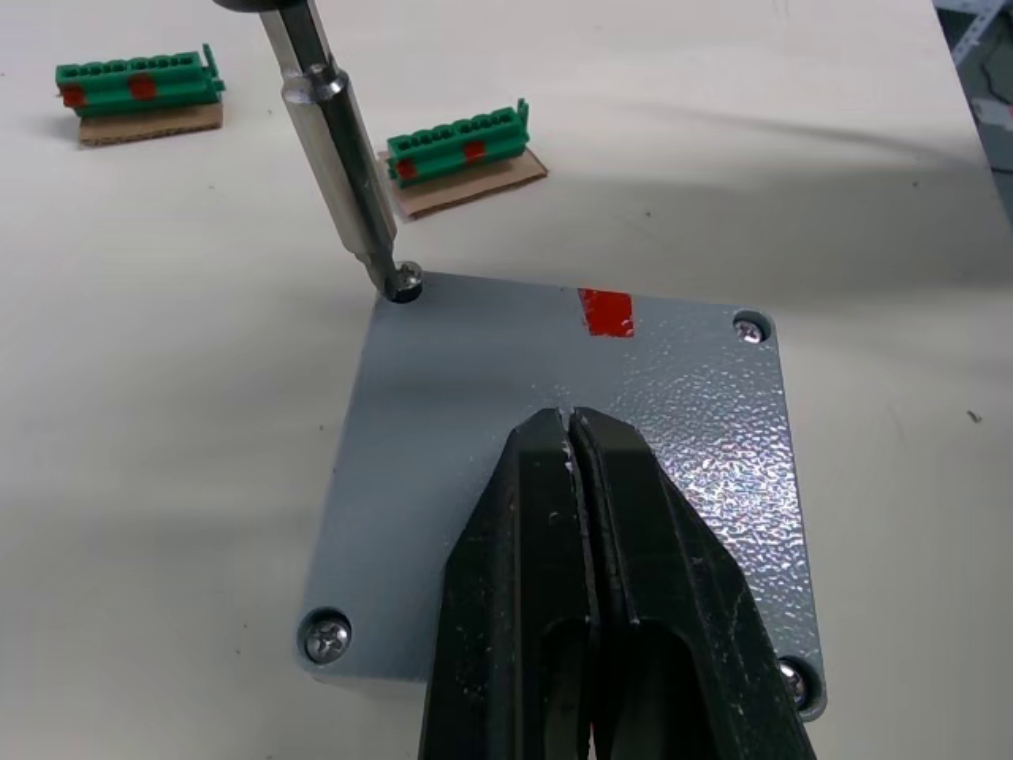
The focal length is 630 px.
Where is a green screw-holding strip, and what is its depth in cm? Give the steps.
Pixel: (486, 138)
Endpoints: (388, 166), (526, 125)
Span in pixels = √((526 − 388)² + (166 − 125)²) = 144 px
True span ≈ 4.6 cm
Distance from the camera = focal length × true span / span in pixels = 630 × 4.6 / 144 = 20.1 cm
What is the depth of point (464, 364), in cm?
10.7
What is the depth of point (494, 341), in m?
0.110
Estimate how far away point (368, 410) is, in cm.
10.2
